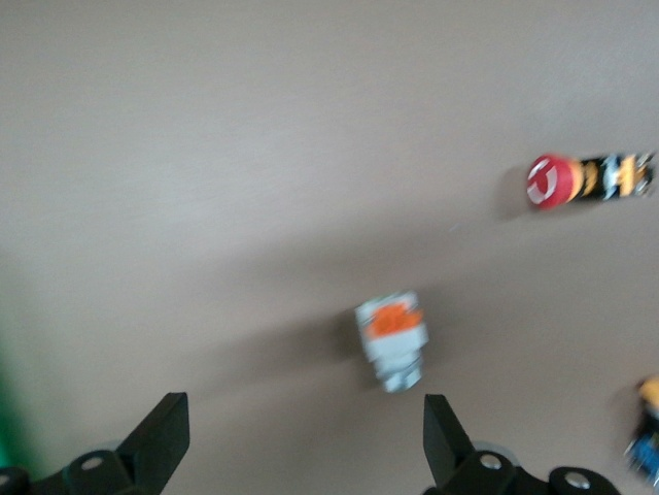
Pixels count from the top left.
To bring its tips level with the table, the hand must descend 13 cm.
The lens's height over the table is 29 cm.
